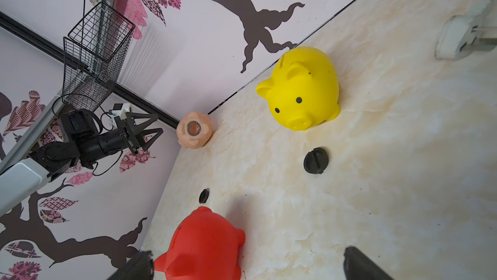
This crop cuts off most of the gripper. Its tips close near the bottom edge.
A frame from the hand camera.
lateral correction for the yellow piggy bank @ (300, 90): right
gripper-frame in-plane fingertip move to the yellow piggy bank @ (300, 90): right: 6.6 cm, then up: 3.7 cm
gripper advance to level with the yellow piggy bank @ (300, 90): 19.6 cm
